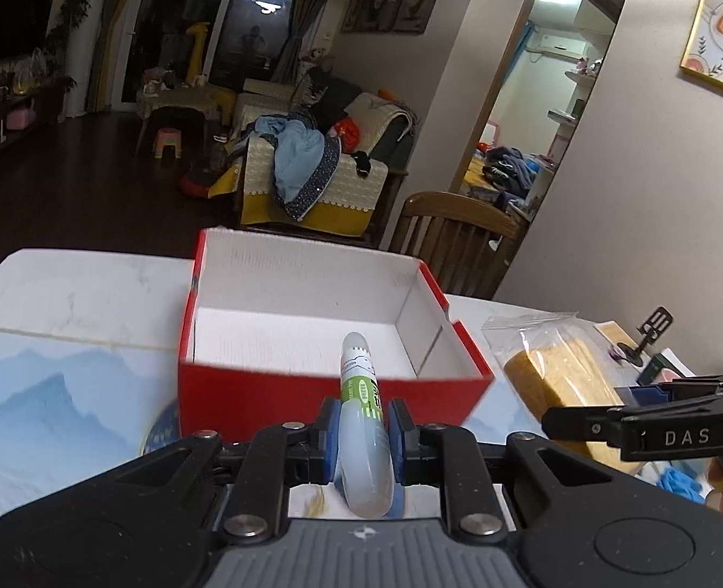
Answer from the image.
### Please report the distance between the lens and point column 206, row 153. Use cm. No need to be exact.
278 cm

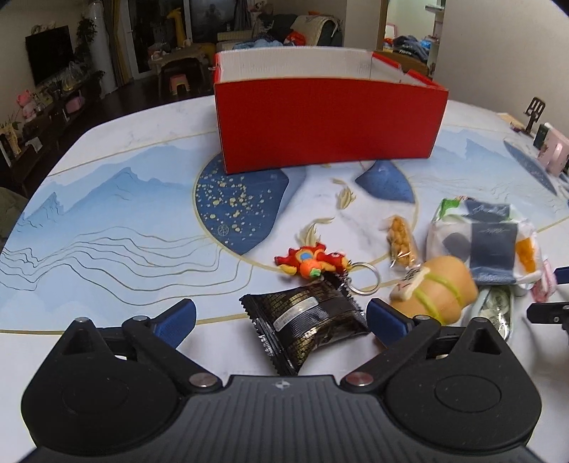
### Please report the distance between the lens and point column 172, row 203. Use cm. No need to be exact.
26 cm

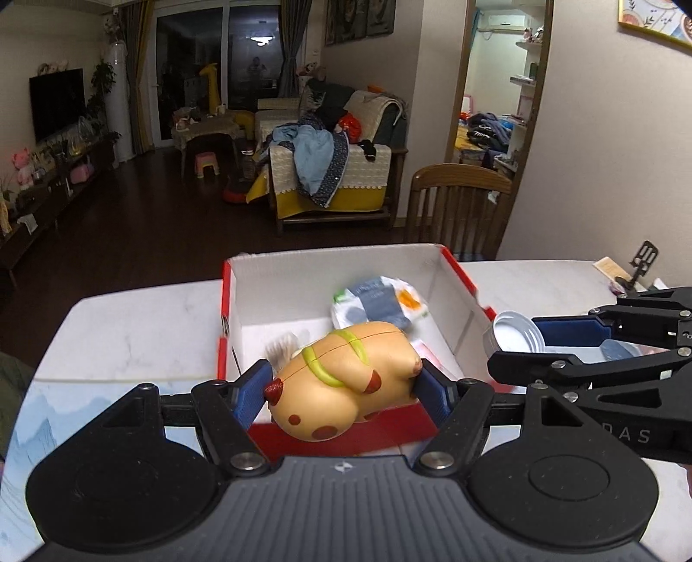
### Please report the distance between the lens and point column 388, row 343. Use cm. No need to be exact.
14 cm

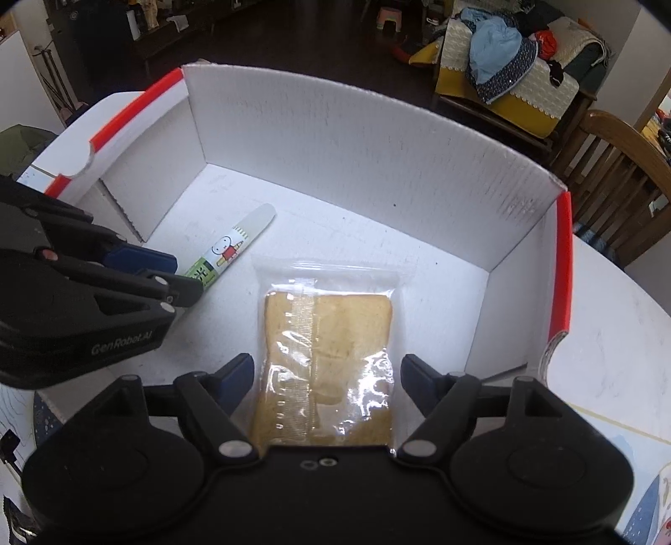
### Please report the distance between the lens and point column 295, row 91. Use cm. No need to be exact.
17 cm

